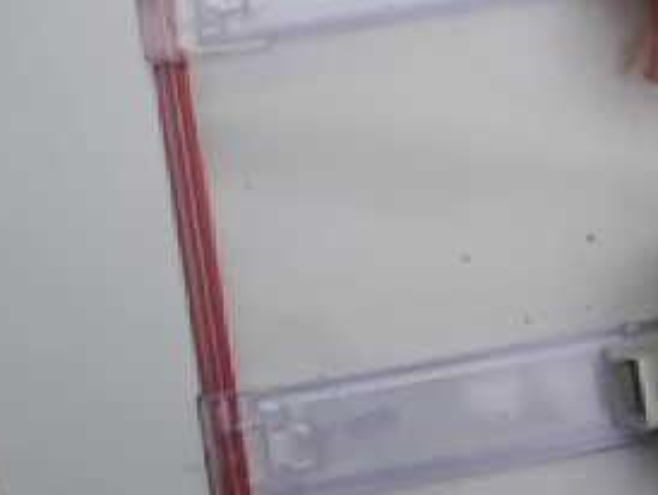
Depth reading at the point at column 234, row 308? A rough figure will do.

35 centimeters.

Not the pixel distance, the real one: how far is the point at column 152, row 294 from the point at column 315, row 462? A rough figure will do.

7 centimeters.

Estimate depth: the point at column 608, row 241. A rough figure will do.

35 centimeters.

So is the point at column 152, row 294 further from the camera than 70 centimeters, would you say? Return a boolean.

False

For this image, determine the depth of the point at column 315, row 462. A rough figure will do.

35 centimeters.

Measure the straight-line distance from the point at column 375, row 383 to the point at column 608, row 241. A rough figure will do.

8 centimeters.

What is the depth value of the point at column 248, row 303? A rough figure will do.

35 centimeters.

